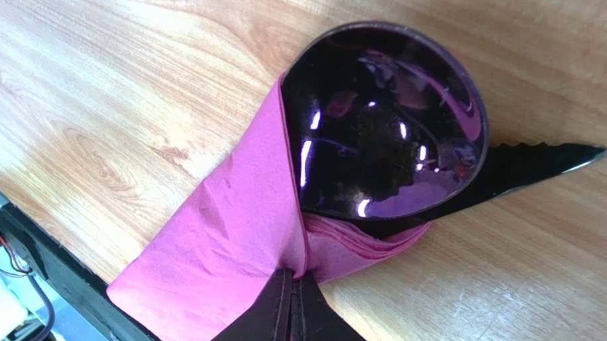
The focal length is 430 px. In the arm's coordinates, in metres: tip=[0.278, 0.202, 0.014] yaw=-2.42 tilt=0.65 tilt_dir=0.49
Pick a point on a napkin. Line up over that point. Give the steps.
Napkin: pixel (220, 242)
Spot straight below the gripper: (298, 271)
Gap right in the image ≈ -0.025 m
Gap up in the image ≈ 0.009 m
Image right, in the arm's axes = (cos(yaw), sin(yaw)) = (cos(-2.42), sin(-2.42)) = (-0.751, -0.661)
Image up, in the arm's axes = (-sin(yaw), cos(yaw)) = (0.661, -0.751)
Move = gap right × image right + gap up × image up = -0.025 × (-0.751, -0.661) + 0.009 × (0.661, -0.751) = (0.025, 0.010) m
Goal = tip + move = (0.278, 0.202) + (0.025, 0.010) = (0.303, 0.212) m
Length of the move = √(0.025² + 0.010²) = 0.027 m
Lined up before moving (within 0.02 m)? 0.027 ≥ 0.02, so no
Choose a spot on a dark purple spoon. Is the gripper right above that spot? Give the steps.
Dark purple spoon: pixel (386, 132)
Spot straight below the gripper: (298, 271)
Gap right in the image ≈ 0.029 m
Gap up in the image ≈ 0.069 m
Image right, in the arm's axes = (cos(yaw), sin(yaw)) = (cos(-2.42), sin(-2.42)) = (-0.751, -0.661)
Image up, in the arm's axes = (-sin(yaw), cos(yaw)) = (0.661, -0.751)
Move = gap right × image right + gap up × image up = 0.029 × (-0.751, -0.661) + 0.069 × (0.661, -0.751) = (0.024, -0.071) m
Goal = tip + move = (0.278, 0.202) + (0.024, -0.071) = (0.302, 0.131) m
Length of the move = √(0.024² + (-0.071)²) = 0.075 m
Lined up (within 0.02 m)? 0.075 ≥ 0.02, so no
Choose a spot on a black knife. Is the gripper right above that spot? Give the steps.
Black knife: pixel (532, 167)
Spot straight below the gripper: (298, 271)
Gap right in the image ≈ 0.057 m
Gap up in the image ≈ 0.069 m
Image right, in the arm's axes = (cos(yaw), sin(yaw)) = (cos(-2.42), sin(-2.42)) = (-0.751, -0.661)
Image up, in the arm's axes = (-sin(yaw), cos(yaw)) = (0.661, -0.751)
Move = gap right × image right + gap up × image up = 0.057 × (-0.751, -0.661) + 0.069 × (0.661, -0.751) = (0.003, -0.089) m
Goal = tip + move = (0.278, 0.202) + (0.003, -0.089) = (0.281, 0.113) m
Length of the move = √(0.003² + (-0.089)²) = 0.089 m
Lined up (within 0.02 m)? 0.089 ≥ 0.02, so no
